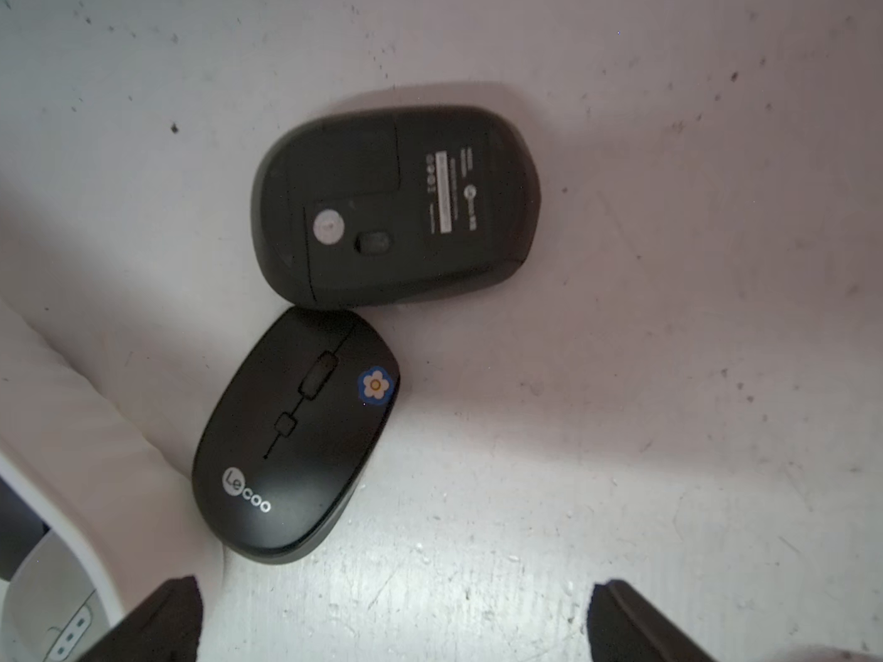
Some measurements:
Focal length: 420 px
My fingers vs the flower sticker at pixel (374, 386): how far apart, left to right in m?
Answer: Left 0.011 m.
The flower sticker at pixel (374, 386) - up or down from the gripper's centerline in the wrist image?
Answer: Up.
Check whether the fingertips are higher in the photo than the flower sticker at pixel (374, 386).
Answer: No.
